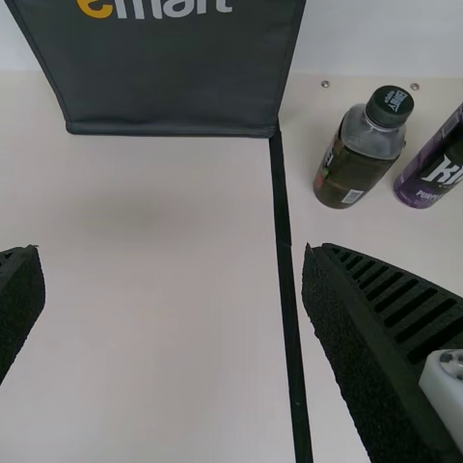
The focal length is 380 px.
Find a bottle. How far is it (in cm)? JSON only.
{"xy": [362, 148], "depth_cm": 38.6}
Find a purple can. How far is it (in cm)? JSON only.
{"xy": [454, 149], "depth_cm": 39.5}
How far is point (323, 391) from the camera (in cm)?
40.2
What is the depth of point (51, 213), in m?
0.488
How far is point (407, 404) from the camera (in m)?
0.061
